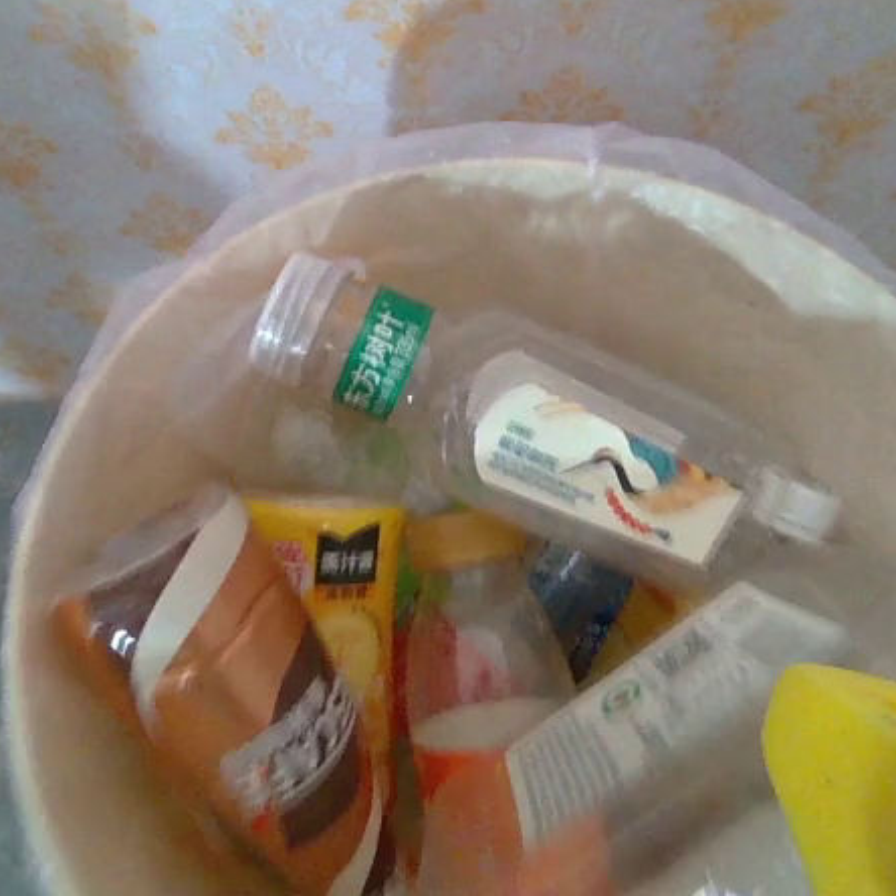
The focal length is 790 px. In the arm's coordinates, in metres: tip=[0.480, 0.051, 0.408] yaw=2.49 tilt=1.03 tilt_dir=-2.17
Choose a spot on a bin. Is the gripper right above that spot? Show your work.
Bin: pixel (640, 245)
Spot straight below the gripper: (425, 825)
Offset right in the image ≈ 0.083 m
Offset up in the image ≈ 0.174 m
Image right, in the arm's axes = (cos(yaw), sin(yaw)) = (cos(2.49), sin(2.49)) = (-0.795, 0.606)
Image up, in the arm's axes = (-sin(yaw), cos(yaw)) = (-0.606, -0.795)
Move = offset right × image right + offset up × image up = 0.083 × (-0.795, 0.606) + 0.174 × (-0.606, -0.795) = (-0.171, -0.088) m
Target = tip + move = (0.480, 0.051) + (-0.171, -0.088) = (0.309, -0.037) m
Length of the move = √((-0.171)² + (-0.088)²) = 0.192 m
Lined up (within 0.02 m)? 0.192 ≥ 0.02, so no
